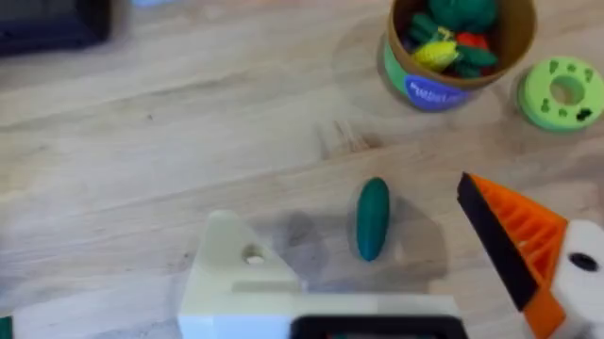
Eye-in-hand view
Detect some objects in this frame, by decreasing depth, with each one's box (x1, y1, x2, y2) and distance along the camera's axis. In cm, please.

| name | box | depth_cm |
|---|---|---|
| black plastic object | [0, 0, 111, 56] | 41.1 |
| light green plastic ring | [518, 56, 604, 132] | 40.5 |
| dark green toy vegetable | [357, 178, 390, 261] | 36.4 |
| red toy vegetable | [456, 32, 489, 50] | 35.3 |
| brown cardboard cup | [388, 0, 536, 90] | 35.2 |
| green toy cucumber | [454, 61, 481, 79] | 33.7 |
| yellow toy corn | [412, 41, 459, 73] | 32.4 |
| green toy cucumber | [457, 44, 498, 68] | 32.2 |

